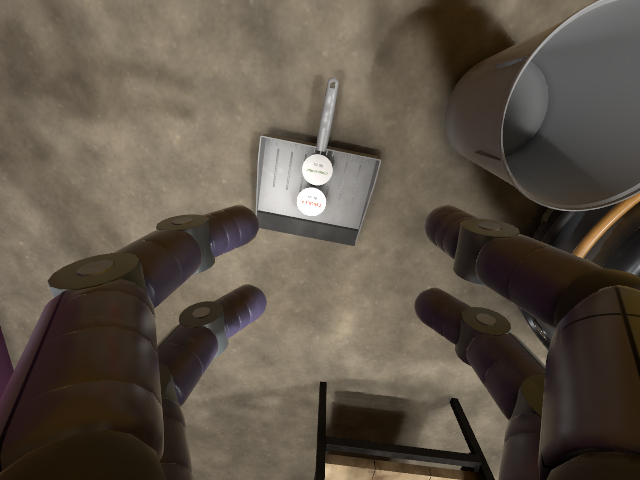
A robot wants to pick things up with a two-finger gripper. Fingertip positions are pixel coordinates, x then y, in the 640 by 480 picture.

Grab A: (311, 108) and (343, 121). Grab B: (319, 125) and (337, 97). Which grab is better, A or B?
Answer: A

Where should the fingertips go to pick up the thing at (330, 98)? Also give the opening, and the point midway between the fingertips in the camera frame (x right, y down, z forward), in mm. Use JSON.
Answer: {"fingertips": [[316, 113], [338, 118]], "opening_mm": 44, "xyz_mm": [15, -243, 593]}

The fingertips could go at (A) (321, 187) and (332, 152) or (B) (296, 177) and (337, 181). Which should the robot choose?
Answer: B

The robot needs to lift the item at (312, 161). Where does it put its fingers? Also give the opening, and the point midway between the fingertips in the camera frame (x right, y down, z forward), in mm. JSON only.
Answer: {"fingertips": [[299, 162], [336, 172]], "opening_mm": 84, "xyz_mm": [-4, -156, 653]}

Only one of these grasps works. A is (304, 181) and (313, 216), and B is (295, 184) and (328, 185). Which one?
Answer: A

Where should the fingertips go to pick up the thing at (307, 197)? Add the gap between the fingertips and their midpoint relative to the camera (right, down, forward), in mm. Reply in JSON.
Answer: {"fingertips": [[294, 193], [330, 202]], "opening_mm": 83, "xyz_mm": [-17, -94, 681]}

